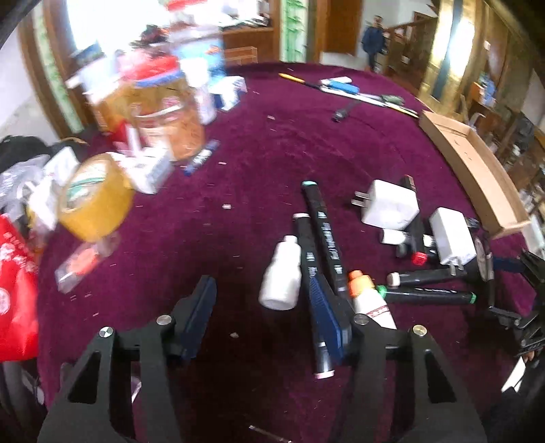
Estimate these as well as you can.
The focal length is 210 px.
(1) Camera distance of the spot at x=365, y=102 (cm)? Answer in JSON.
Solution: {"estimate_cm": 37}
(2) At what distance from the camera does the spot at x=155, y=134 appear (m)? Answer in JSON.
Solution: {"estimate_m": 0.21}
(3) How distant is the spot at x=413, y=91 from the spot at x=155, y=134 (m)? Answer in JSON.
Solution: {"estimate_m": 3.10}
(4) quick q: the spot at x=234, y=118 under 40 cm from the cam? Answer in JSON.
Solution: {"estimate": true}
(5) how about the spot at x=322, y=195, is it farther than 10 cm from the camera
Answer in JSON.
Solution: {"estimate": true}
